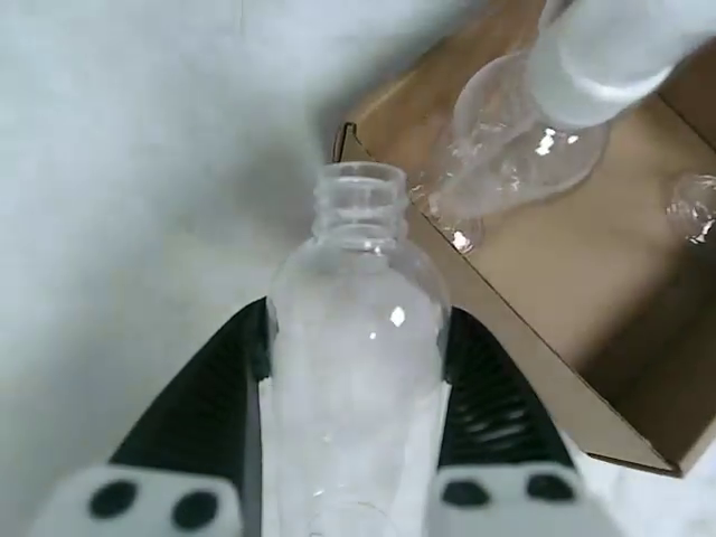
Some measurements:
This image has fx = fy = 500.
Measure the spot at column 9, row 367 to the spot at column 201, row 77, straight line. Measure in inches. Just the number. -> 5.7
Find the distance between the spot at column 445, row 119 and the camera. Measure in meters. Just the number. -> 0.236
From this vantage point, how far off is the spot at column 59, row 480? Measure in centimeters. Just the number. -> 18.5
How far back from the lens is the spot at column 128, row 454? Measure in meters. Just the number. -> 0.082
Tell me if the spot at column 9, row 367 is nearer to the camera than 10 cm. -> Nope
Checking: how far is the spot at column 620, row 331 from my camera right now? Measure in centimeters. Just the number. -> 22.3
